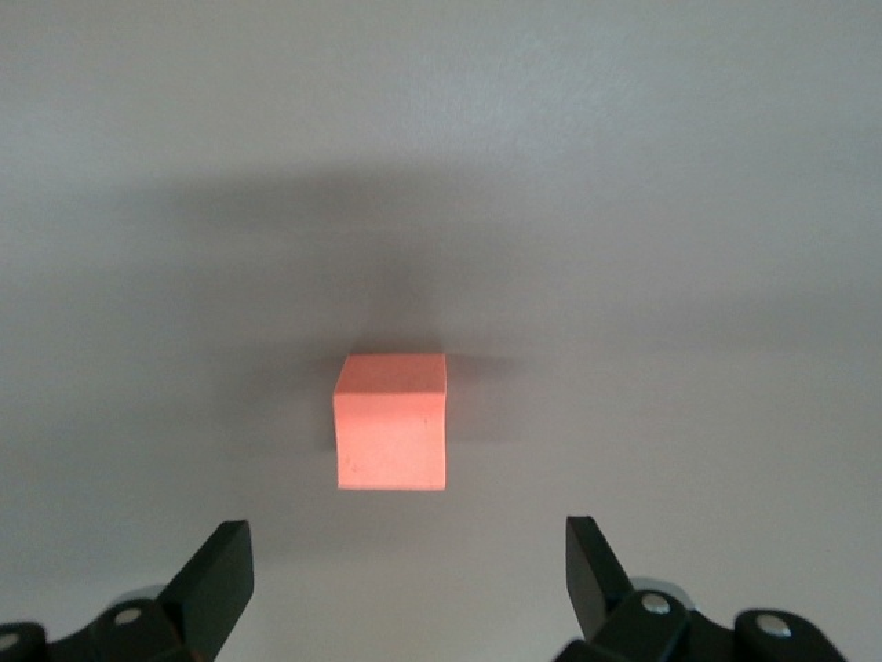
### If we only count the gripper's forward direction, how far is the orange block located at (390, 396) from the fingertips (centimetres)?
12.0

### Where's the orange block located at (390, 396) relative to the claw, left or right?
left

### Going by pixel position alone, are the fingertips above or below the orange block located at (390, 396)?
below

